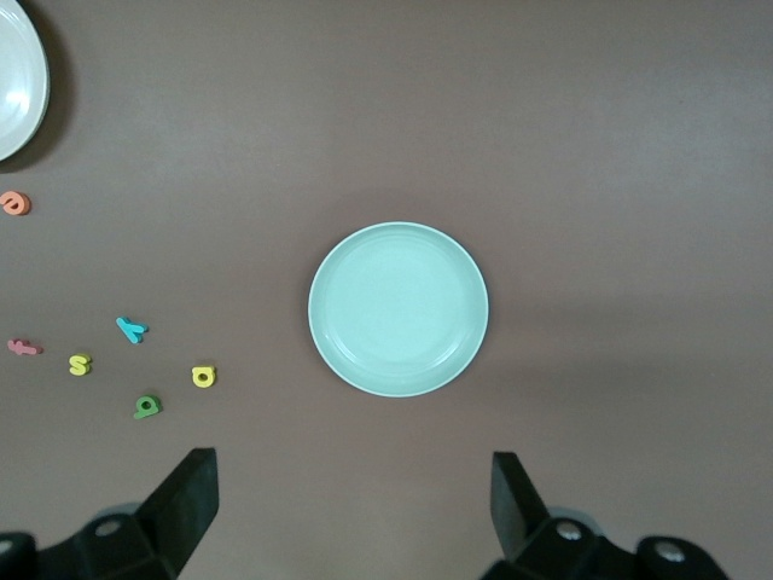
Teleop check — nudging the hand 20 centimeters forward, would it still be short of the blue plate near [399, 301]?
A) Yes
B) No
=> A
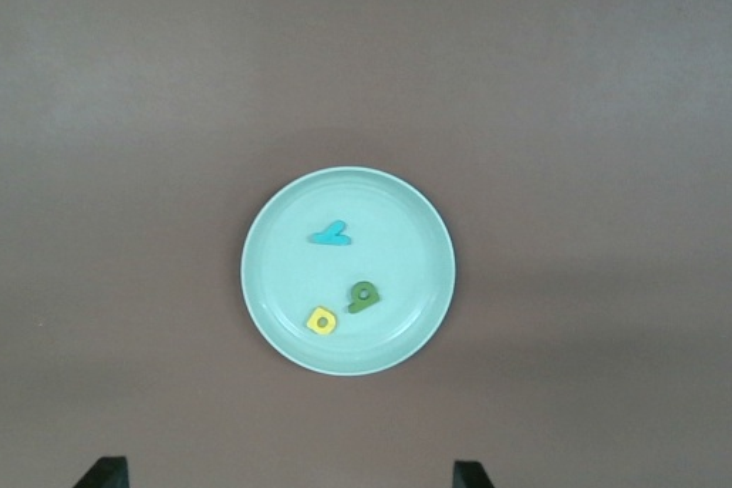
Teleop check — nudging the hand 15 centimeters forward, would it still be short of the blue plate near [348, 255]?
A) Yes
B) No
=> A
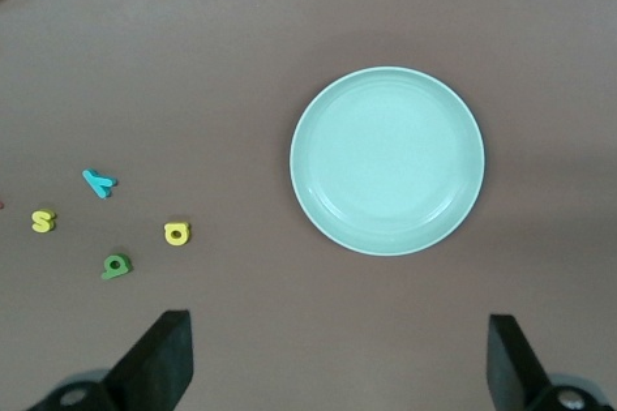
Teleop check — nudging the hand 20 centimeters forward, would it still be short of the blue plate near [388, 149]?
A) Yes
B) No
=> A
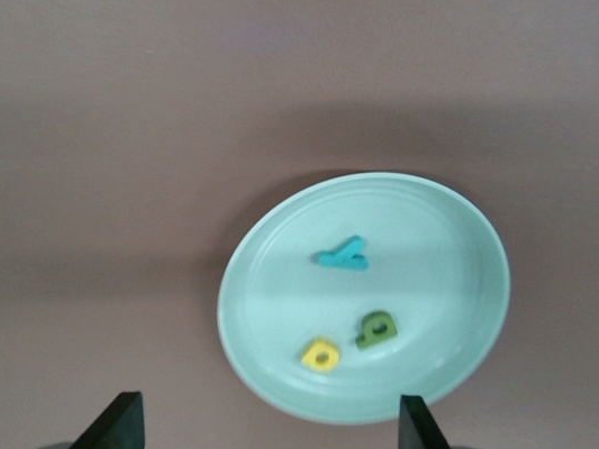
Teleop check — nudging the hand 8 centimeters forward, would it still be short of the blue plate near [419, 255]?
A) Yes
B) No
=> A
